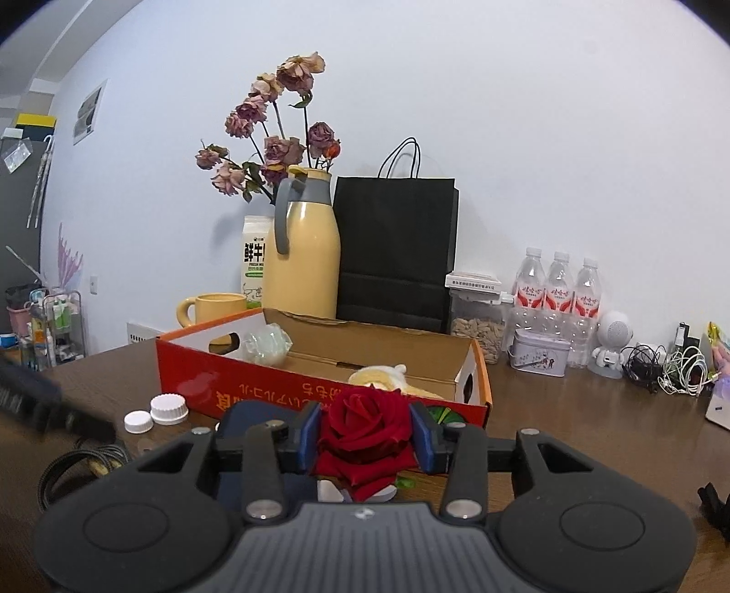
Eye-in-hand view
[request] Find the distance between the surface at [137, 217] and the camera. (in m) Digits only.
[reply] 1.052
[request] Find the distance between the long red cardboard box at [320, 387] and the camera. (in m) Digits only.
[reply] 0.261
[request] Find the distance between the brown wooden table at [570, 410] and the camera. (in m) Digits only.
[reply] 0.395
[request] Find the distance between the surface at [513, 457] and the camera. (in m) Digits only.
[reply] 0.089
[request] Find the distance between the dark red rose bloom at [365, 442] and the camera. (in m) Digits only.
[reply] 0.115
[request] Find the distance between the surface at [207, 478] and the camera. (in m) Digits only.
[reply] 0.073
